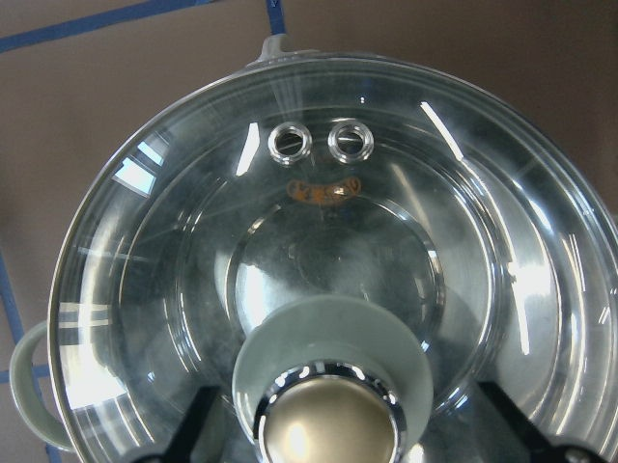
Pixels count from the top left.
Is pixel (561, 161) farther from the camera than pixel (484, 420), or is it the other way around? Pixel (561, 161).
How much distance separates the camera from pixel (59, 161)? Roughly 0.317 m.
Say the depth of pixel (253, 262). Roughly 0.275 m.
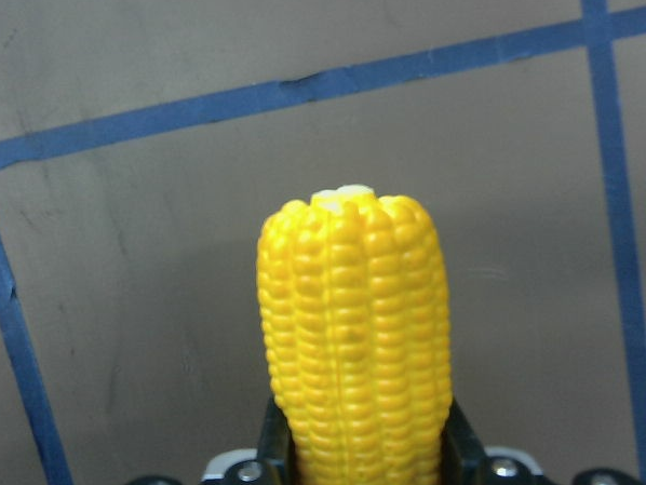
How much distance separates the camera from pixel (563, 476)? Roughly 0.205 m.
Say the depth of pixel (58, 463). Roughly 0.199 m.
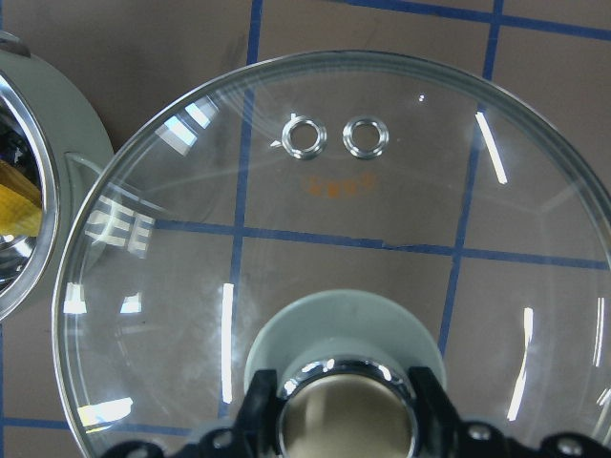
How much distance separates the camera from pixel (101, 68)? Roughly 0.422 m.
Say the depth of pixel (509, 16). Roughly 0.434 m.
